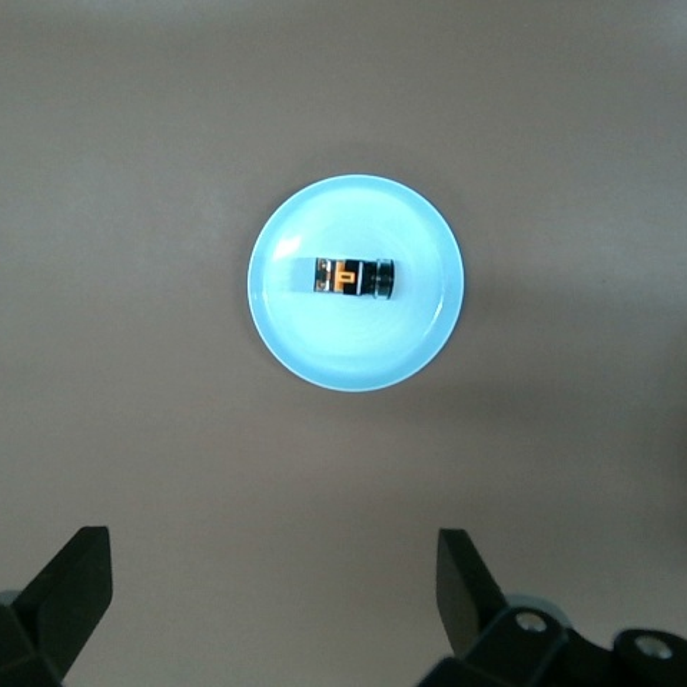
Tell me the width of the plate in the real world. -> 18.7 cm
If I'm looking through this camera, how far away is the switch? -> 45.9 cm
